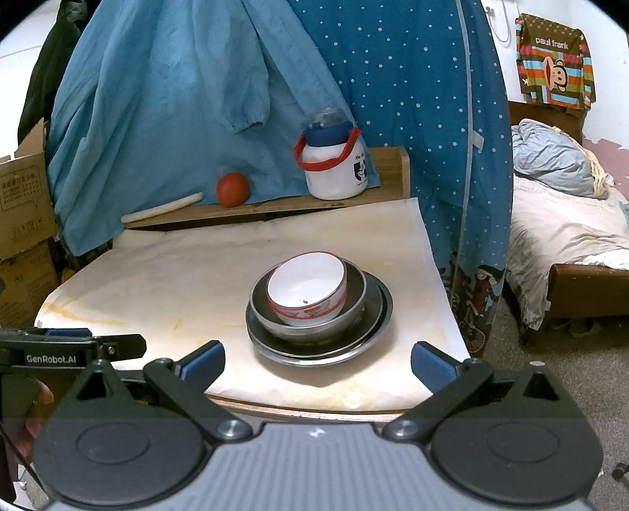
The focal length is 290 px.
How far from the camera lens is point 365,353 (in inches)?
10.68

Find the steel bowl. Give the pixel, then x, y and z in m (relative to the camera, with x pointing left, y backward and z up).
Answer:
(355, 304), at (-0.035, -0.266, -0.028)

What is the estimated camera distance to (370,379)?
245 millimetres

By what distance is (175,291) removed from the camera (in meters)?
0.429

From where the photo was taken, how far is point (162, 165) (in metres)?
0.561

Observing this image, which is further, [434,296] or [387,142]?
[387,142]

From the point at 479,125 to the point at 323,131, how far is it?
268mm

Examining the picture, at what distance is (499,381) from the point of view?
0.073 meters

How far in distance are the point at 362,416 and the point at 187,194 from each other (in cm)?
59.4

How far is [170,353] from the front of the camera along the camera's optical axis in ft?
1.005

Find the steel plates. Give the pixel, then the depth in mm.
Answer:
[377,330], 268 mm

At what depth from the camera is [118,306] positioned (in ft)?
1.347

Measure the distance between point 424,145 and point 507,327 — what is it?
1.015m

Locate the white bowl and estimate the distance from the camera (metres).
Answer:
[308,287], 0.282 metres

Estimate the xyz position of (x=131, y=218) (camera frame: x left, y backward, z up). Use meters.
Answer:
(0.448, -0.587, 0.134)

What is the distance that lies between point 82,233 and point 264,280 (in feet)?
1.728

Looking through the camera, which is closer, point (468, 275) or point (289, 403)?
point (289, 403)

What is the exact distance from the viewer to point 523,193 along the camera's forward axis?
4.221 feet

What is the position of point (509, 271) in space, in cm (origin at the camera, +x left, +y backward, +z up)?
(-88.0, -112.8, 1.5)

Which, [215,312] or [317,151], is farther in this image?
[317,151]
